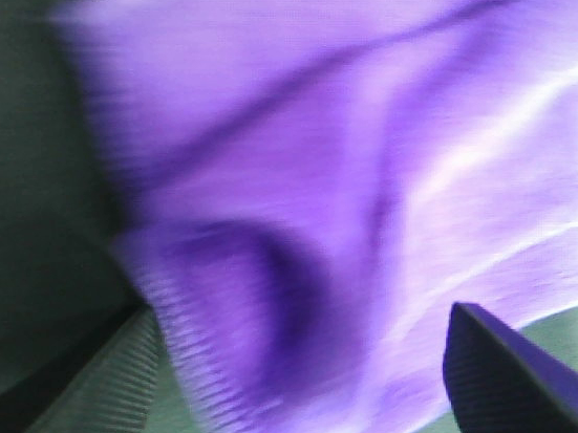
Estimate the real-world distance between the spot at pixel (x=475, y=159) and the spot at pixel (x=134, y=338). Answer in cm.
=> 9.7 cm
For the log: distance between the spot at pixel (x=519, y=258) and the spot at pixel (x=129, y=259), in cm?
=> 11.9 cm
What is the depth value of the spot at pixel (x=134, y=338), in cm?
=> 10.6 cm
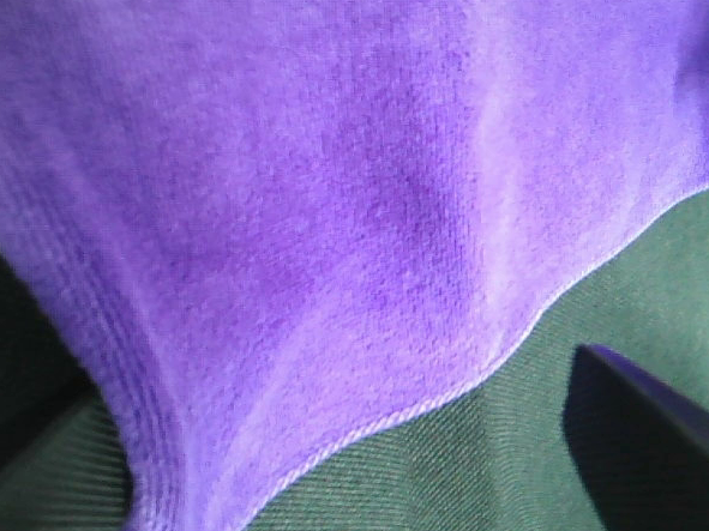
Estimate the real-world distance between the spot at pixel (x=658, y=133) and the spot at pixel (x=13, y=422). Answer in cm.
=> 19.9 cm
For the log: distance between the spot at pixel (x=130, y=242) and the spot at pixel (x=634, y=137), in cm?
=> 16.0 cm
What is the depth value of the spot at pixel (x=552, y=54), in cm?
=> 15.7 cm
